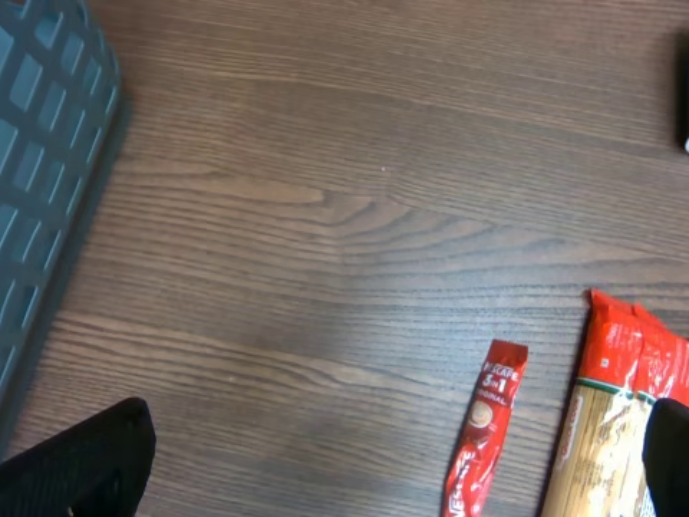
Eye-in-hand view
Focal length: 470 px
Is the gap between the camera and the surface at (231, 491) smaller than 700 mm? Answer yes or no.
=> Yes
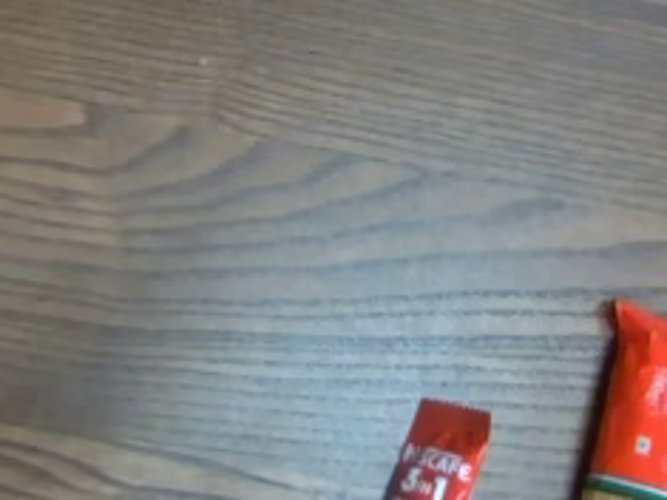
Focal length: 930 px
Is the gap between the camera and the surface at (322, 149) smaller than 500 mm? Answer yes or no.
=> Yes
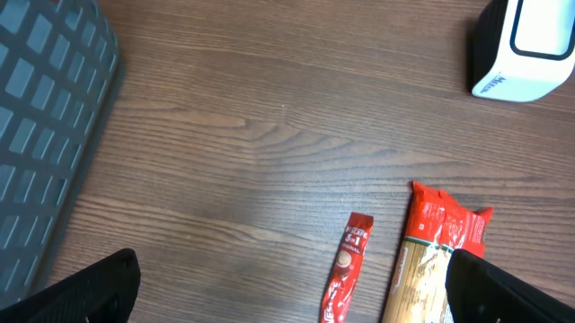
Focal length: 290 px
Is the gap between the camera and the surface at (60, 35) smaller than 500 mm? Answer yes or no.
=> Yes
